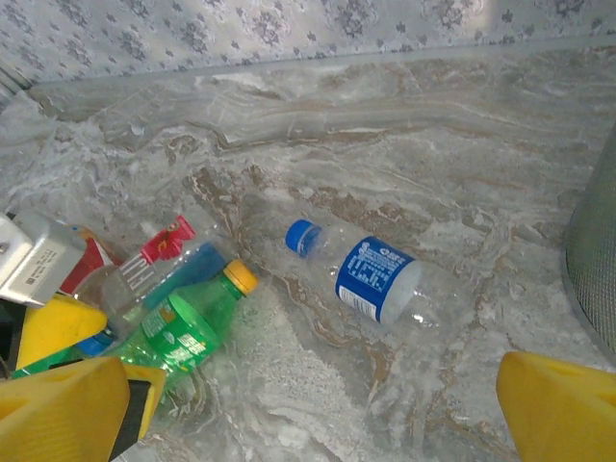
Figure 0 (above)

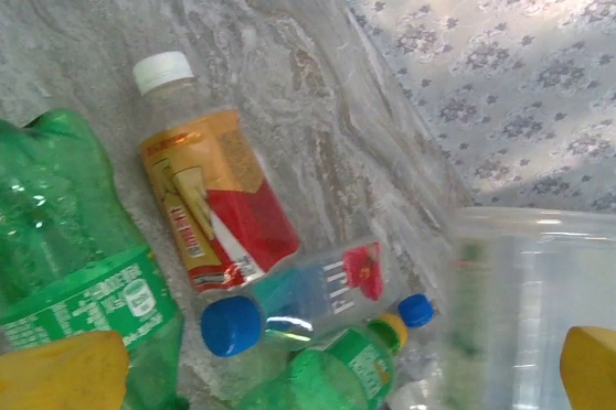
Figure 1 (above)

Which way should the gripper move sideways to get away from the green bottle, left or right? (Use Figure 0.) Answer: right
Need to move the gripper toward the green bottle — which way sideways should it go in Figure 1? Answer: left
